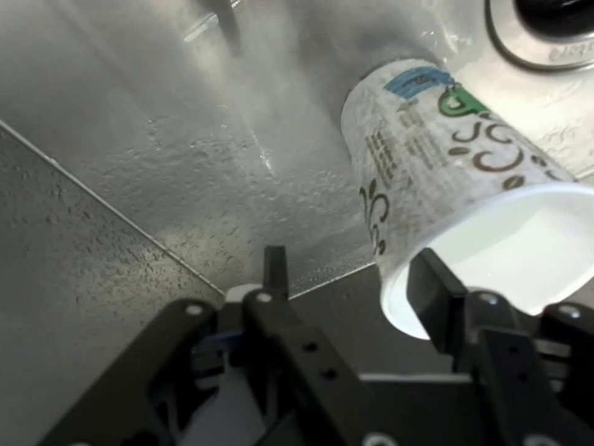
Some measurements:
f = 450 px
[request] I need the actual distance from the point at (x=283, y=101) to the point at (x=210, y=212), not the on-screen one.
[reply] I get 0.085 m.
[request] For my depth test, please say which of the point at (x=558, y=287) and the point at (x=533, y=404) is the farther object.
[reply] Farther: the point at (x=558, y=287)
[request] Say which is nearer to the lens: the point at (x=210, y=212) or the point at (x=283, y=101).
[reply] The point at (x=283, y=101) is the nearer one.
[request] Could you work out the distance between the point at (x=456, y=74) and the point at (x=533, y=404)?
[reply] roughly 0.199 m
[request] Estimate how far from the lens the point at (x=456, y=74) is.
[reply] It's about 0.242 m away.
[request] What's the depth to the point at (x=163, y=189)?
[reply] I'd say 0.256 m.
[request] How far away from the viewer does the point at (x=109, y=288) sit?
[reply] The point at (x=109, y=288) sits about 0.230 m away.
